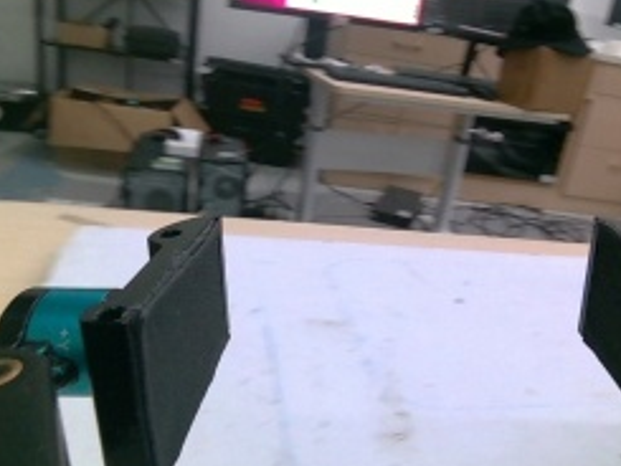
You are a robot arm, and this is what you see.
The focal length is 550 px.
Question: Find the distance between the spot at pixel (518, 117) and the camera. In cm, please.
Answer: 155.7 centimeters

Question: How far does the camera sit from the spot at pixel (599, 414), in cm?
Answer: 28.4 centimeters

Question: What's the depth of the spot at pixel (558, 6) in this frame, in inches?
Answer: 61.7 inches

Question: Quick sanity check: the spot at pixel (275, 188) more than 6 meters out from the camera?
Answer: Nope

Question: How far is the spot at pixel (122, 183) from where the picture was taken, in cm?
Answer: 146.4 centimeters

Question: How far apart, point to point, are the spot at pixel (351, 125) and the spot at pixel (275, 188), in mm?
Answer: 475 millimeters

